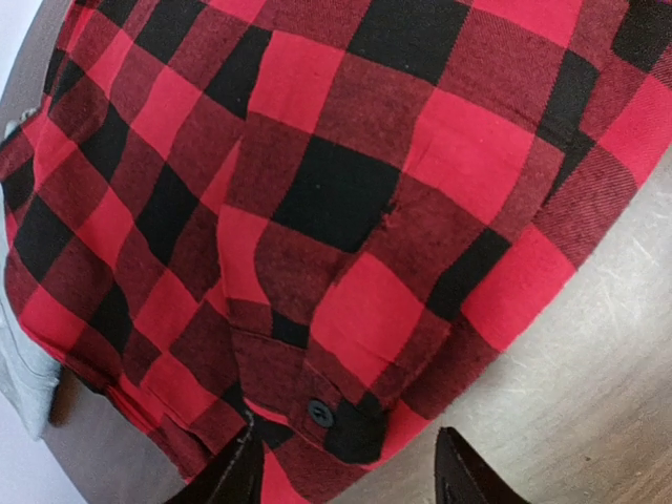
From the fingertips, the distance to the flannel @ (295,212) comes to 8.5 centimeters.
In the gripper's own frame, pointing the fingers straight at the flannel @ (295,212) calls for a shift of 2.1 centimeters left and 4.9 centimeters up.
